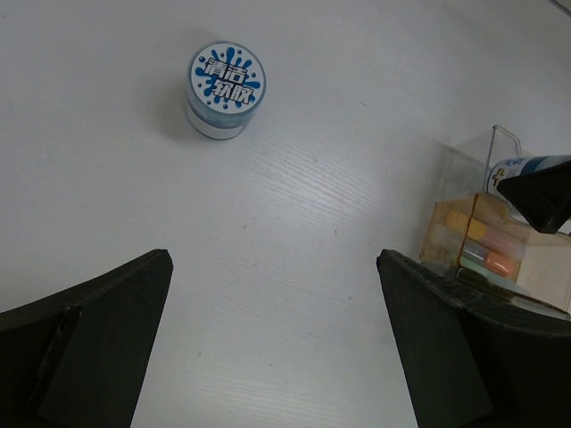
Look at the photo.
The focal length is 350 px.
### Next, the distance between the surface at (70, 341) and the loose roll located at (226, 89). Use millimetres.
That's roughly 238 millimetres.

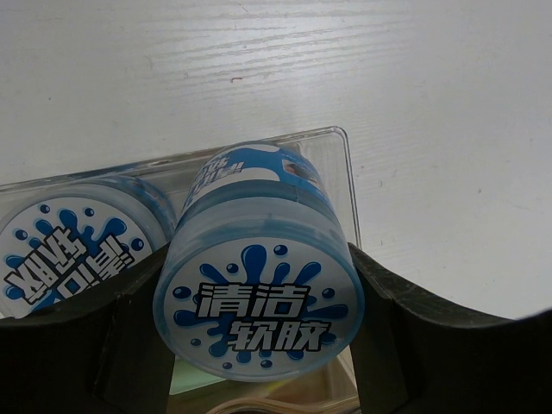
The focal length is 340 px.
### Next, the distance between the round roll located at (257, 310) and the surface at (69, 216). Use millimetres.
That's roughly 79 millimetres.

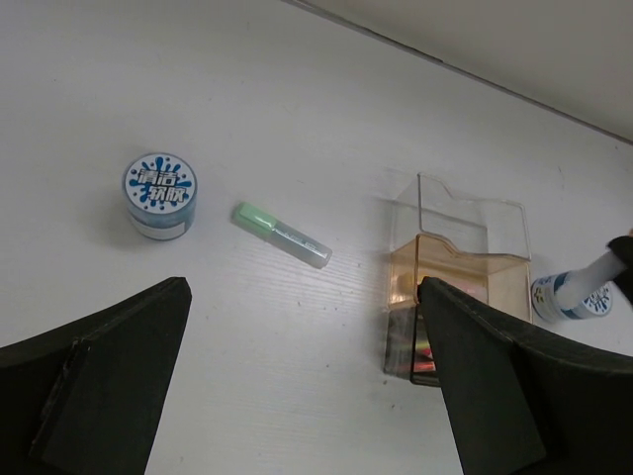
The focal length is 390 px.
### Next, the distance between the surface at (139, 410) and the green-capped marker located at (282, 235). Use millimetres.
That's roughly 324 millimetres.

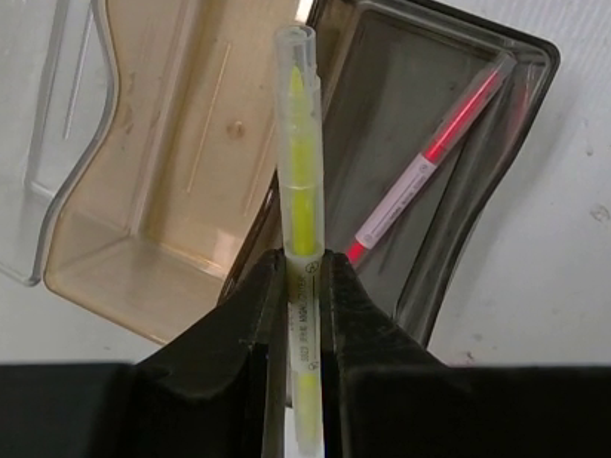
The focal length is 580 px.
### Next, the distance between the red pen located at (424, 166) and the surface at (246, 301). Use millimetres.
That's roughly 154 millimetres.

